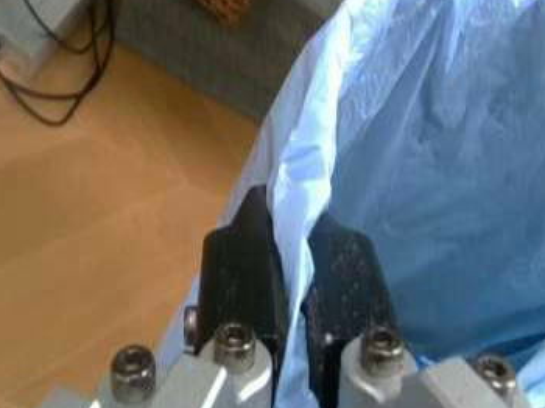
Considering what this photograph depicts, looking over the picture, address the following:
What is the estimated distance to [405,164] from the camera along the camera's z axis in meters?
0.18

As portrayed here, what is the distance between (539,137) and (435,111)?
0.04 m

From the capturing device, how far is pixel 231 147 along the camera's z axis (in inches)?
41.96

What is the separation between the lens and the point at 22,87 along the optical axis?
872 mm

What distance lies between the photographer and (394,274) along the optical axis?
0.713 feet

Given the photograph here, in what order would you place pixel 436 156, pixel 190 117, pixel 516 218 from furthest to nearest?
pixel 190 117 > pixel 516 218 > pixel 436 156

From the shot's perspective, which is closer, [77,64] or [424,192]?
[424,192]

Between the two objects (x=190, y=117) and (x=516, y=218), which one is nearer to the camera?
(x=516, y=218)

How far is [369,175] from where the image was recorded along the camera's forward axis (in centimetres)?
17.8

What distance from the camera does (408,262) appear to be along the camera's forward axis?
0.703 feet

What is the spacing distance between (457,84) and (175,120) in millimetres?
898

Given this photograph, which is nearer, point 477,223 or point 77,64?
point 477,223

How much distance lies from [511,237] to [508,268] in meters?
0.01

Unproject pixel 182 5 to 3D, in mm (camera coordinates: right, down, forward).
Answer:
(-182, -299, 1010)

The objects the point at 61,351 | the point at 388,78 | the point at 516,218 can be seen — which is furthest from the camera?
the point at 61,351

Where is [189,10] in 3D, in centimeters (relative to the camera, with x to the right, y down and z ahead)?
(-17.0, -29.3, 101.5)

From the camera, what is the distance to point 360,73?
142mm

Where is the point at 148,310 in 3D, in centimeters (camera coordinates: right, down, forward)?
(-20.4, 13.1, 81.2)

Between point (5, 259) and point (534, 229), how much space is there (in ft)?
2.41

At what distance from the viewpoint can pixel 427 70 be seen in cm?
16.0

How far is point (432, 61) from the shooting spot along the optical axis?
0.16 meters

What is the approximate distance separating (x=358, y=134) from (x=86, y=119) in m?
0.85

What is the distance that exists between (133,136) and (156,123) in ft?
0.20
